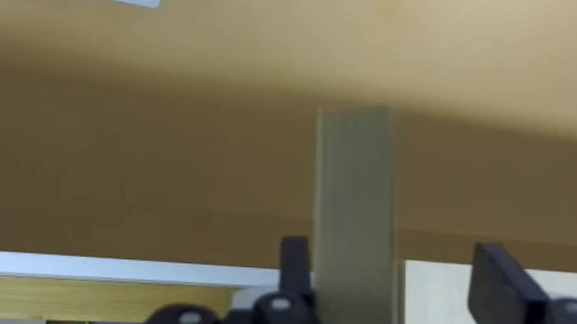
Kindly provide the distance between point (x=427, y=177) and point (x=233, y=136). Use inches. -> around 12.5 in
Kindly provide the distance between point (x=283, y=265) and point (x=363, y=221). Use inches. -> around 0.9 in
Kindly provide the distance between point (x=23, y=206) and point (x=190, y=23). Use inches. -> around 13.2 in
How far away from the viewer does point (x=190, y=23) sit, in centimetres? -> around 83.8 cm
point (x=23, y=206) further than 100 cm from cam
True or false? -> false
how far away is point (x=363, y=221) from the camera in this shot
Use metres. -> around 0.142 m
